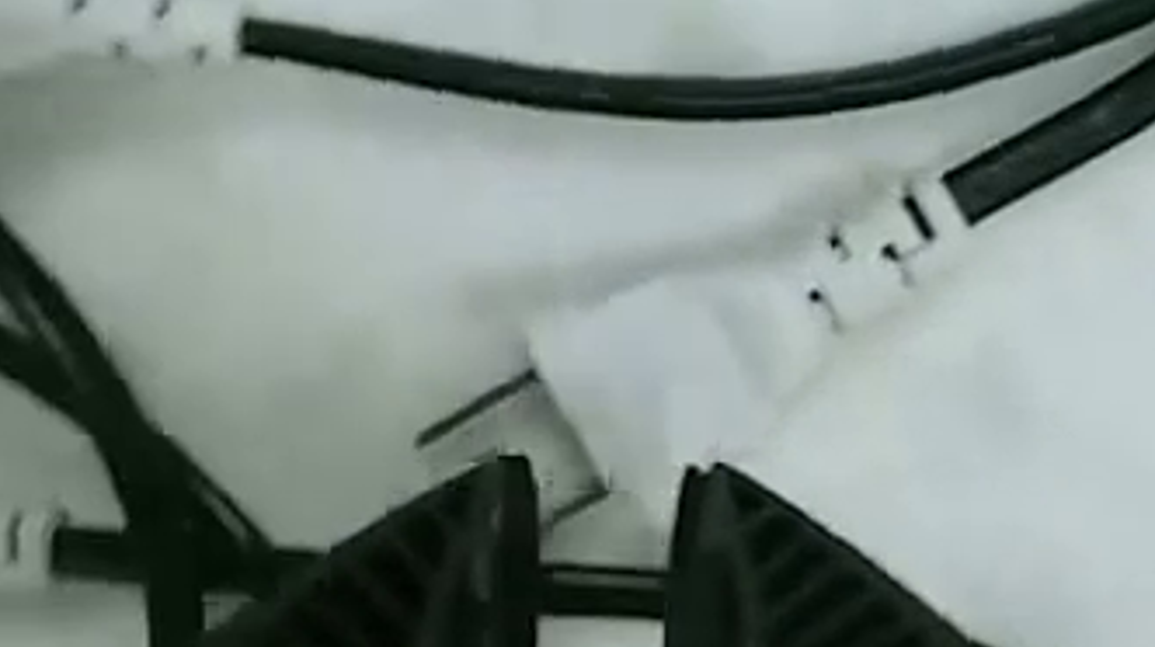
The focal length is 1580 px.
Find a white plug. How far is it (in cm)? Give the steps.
Position in the image: (673, 373)
Endpoints: (578, 437), (954, 211)
Apparent size = √((954 - 578)² + (437 - 211)²) = 439 px
Actual size ≈ 4.2 cm
Distance = focal length × actual size / apparent size = 1580 × 4.2 / 439 = 15.1 cm
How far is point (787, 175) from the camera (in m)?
0.14
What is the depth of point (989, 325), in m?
0.14
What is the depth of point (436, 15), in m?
0.15
